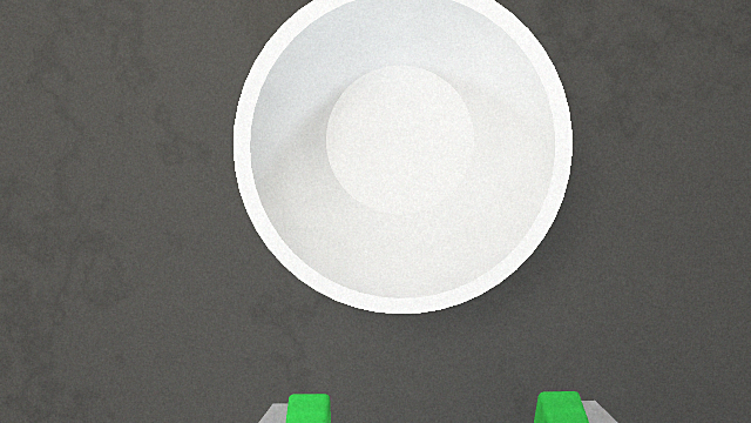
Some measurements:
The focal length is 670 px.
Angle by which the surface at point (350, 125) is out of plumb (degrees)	90
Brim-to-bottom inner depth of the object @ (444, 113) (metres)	0.048
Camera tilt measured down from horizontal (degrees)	81
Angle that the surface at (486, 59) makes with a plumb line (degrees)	21
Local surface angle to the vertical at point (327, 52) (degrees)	21
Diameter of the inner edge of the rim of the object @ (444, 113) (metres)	0.088
